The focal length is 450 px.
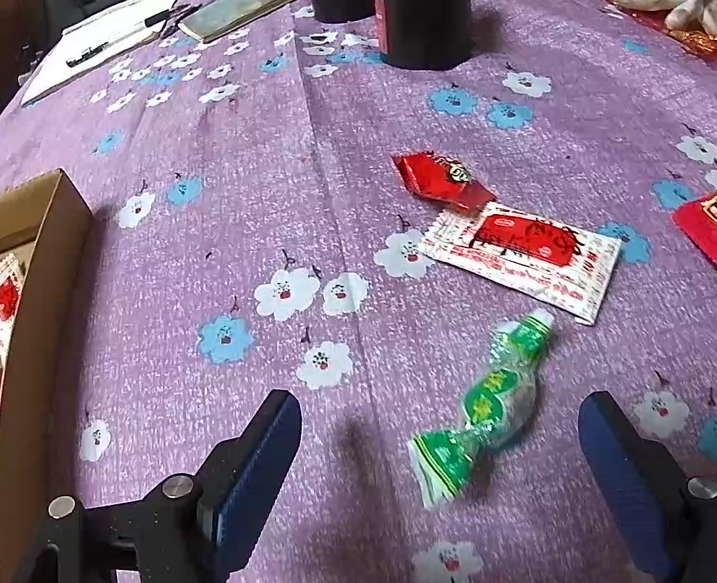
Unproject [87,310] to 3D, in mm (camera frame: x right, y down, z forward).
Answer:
(-135, 10, 190)

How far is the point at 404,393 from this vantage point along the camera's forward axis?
0.145 meters

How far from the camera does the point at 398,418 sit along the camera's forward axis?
0.141m

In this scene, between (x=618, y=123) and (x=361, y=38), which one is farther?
(x=361, y=38)

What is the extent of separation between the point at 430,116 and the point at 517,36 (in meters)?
0.103

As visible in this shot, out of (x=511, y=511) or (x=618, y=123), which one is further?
(x=618, y=123)

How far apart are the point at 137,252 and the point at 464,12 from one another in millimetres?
218

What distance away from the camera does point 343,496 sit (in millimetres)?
131

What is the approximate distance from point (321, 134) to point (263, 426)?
6.27 inches

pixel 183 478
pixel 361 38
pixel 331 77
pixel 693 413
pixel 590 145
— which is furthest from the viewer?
pixel 361 38

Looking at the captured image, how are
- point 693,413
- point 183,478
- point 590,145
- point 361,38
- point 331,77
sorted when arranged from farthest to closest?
point 361,38 → point 331,77 → point 590,145 → point 693,413 → point 183,478

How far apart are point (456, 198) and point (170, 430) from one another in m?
0.142

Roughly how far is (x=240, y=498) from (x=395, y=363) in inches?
3.20

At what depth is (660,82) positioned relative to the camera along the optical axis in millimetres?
194

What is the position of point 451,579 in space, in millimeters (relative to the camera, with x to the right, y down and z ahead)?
(24, 87, 111)

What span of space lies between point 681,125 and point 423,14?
0.522ft

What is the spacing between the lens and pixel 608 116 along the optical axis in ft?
0.651

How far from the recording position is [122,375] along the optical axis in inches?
6.60

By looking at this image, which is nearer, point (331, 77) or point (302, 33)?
point (331, 77)

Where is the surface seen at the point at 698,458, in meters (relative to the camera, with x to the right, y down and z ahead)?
(0.111, 0.059, 0.110)

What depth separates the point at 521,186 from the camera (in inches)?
7.20

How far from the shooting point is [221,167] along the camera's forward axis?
220 mm

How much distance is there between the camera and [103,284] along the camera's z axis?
7.71 inches
